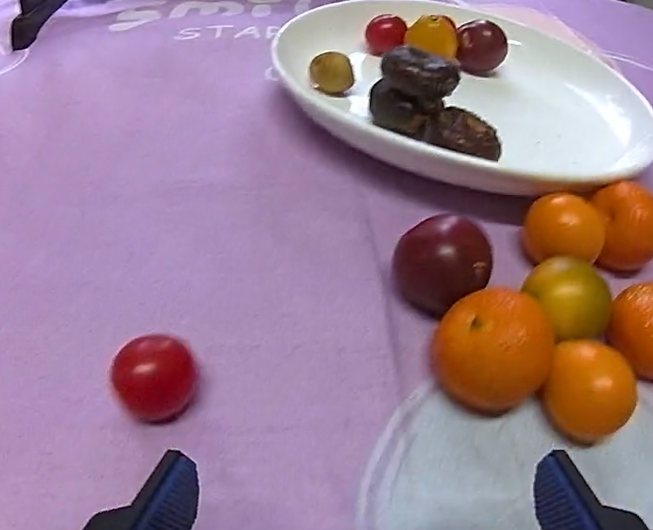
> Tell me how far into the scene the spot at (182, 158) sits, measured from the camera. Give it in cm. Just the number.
27.7
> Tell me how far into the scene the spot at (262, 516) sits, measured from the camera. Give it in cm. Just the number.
15.5
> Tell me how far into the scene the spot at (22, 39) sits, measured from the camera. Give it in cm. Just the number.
39.7
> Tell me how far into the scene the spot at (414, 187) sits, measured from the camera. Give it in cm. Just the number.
27.2
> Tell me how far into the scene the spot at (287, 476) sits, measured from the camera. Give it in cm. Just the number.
16.5
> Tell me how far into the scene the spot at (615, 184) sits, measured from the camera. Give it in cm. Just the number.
23.5
